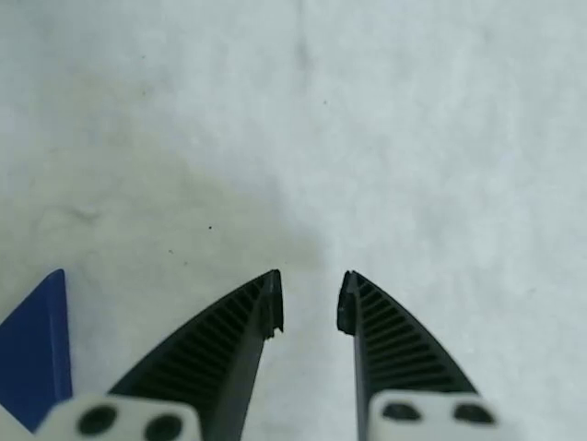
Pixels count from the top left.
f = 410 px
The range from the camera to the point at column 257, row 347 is 0.112 meters.
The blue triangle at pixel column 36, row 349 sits 0.137 meters from the camera.
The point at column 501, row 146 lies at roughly 0.126 meters from the camera.
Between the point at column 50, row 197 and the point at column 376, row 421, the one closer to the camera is the point at column 376, row 421.
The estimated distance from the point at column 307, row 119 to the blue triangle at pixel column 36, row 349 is 0.114 meters.
